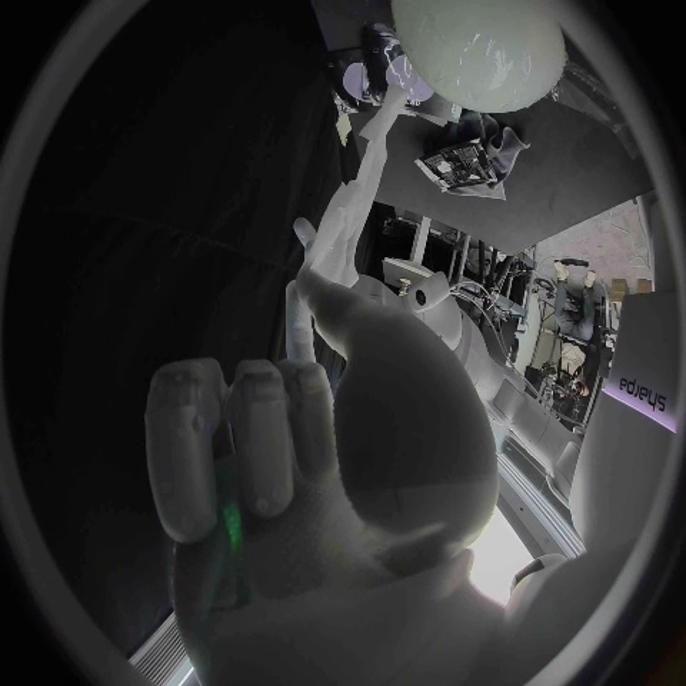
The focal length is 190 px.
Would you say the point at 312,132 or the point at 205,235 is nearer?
the point at 205,235

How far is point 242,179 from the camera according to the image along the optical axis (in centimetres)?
43.1

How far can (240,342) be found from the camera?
66.0 centimetres

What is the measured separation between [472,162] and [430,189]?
0.203 meters

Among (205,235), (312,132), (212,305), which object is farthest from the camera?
(312,132)

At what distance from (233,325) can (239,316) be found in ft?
0.106

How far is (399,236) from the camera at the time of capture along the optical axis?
8.821 feet

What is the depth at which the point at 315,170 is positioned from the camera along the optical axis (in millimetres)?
747

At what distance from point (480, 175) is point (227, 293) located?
72.2 cm

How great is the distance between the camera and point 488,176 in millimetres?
280

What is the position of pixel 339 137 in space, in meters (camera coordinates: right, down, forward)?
(0.008, -0.898, 0.825)

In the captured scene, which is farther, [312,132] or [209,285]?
[312,132]

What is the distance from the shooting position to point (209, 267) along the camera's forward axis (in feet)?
1.441

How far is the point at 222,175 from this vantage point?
1.205 feet

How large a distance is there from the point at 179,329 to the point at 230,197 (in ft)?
1.030

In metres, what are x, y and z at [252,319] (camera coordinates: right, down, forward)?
(-0.330, -0.072, 0.694)

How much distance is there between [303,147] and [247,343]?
2.206ft

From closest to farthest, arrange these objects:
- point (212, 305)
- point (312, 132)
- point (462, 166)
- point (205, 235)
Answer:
point (462, 166) < point (205, 235) < point (212, 305) < point (312, 132)

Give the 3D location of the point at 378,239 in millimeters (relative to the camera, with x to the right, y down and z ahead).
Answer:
(621, -1285, 2782)

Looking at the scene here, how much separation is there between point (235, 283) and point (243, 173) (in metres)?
0.272

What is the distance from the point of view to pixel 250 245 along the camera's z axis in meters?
0.566

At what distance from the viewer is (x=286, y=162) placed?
56.5 centimetres

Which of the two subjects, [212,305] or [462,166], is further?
[212,305]
